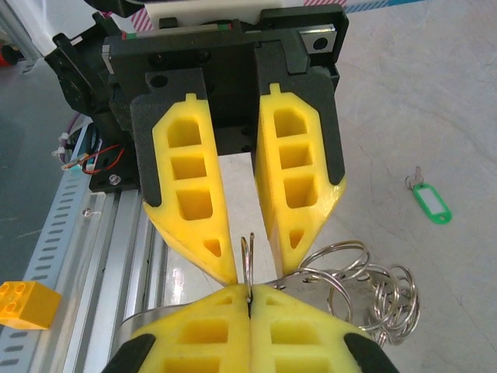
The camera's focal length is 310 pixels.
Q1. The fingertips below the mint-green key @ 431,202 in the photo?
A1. Yes

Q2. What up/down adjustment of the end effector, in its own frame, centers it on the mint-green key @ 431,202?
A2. Down: 7.6 cm

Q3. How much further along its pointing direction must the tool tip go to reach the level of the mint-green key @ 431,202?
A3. 20.1 cm

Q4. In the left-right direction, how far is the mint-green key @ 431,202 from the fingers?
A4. Right: 18.6 cm

